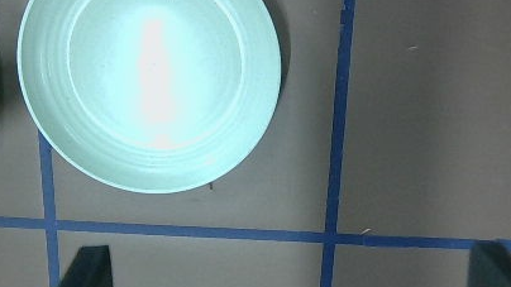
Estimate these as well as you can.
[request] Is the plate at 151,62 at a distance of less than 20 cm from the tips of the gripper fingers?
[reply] no
